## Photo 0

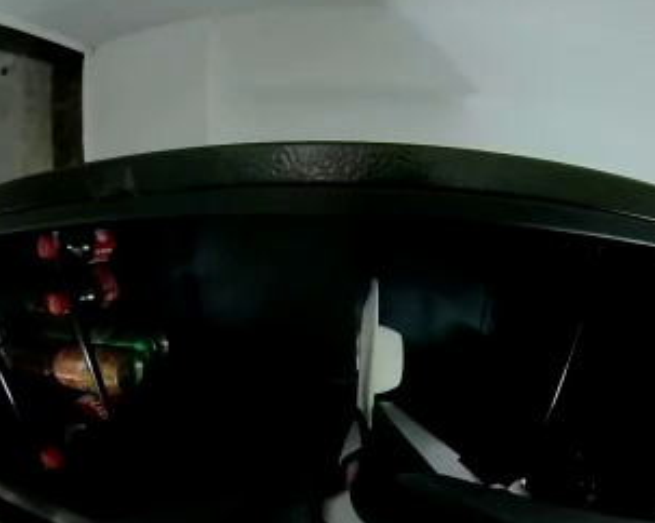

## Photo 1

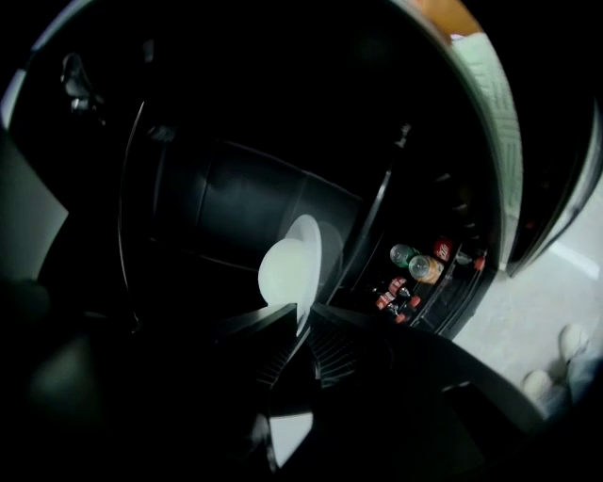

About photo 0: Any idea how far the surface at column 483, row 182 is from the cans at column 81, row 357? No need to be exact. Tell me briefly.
The distance is about 18 in.
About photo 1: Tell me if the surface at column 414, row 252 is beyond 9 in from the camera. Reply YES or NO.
YES
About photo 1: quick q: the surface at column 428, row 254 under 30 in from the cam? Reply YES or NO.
YES
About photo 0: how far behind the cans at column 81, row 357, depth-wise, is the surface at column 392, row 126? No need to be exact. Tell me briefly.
8 in, approximately.
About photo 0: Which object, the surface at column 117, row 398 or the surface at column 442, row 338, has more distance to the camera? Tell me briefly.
The surface at column 442, row 338 is the more distant one.
